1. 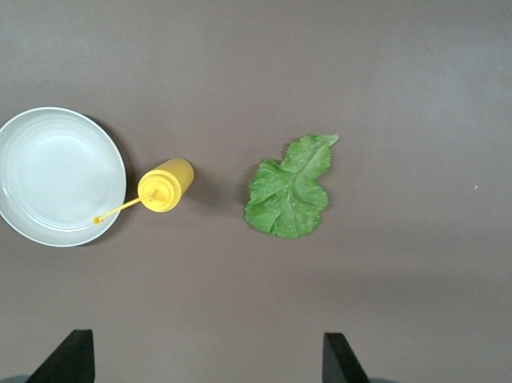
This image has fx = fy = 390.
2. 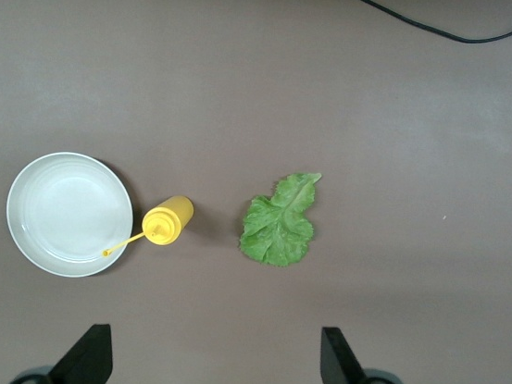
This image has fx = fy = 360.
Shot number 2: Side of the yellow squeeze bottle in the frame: left.
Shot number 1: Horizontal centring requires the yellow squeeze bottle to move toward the right.
